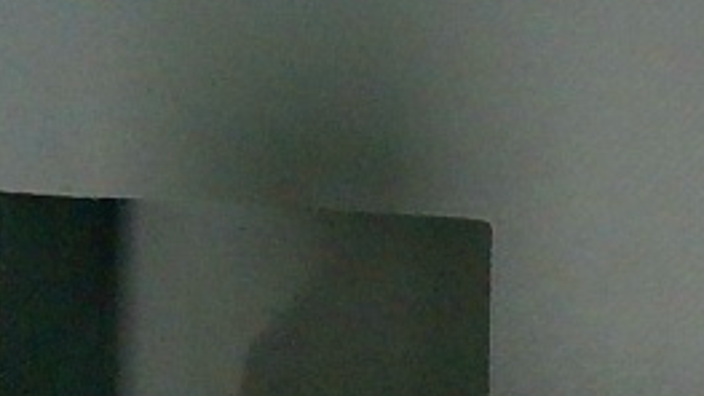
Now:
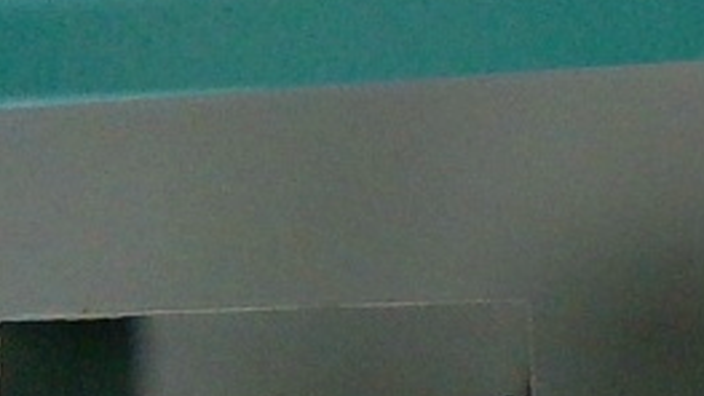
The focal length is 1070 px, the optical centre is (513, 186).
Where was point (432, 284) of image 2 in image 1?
moved
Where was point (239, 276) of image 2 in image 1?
moved
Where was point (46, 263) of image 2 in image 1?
moved
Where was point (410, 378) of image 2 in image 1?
moved
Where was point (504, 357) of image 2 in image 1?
moved
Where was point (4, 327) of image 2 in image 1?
on the gripper
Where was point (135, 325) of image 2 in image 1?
on the gripper
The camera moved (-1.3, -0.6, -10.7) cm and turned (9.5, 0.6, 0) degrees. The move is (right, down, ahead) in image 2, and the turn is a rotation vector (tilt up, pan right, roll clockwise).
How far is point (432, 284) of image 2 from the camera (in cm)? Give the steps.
Same point in image 1: it moved, so can't triangulate
Estimated depth ~ 9.0 cm
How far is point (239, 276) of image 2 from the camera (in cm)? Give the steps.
Same point in image 1: it moved, so can't triangulate
Estimated depth ~ 9.2 cm
